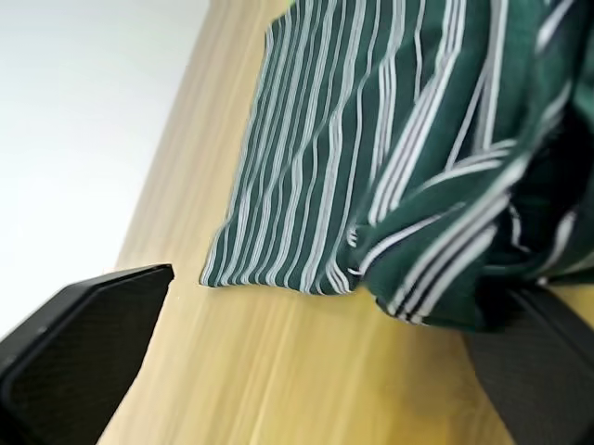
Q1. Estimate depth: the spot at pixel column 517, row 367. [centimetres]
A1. 5.8 cm

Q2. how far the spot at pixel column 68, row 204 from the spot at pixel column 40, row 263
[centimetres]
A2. 13.4 cm

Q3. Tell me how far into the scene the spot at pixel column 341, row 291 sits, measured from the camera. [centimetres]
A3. 14.4 cm

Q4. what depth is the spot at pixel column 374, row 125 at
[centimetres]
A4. 15.7 cm

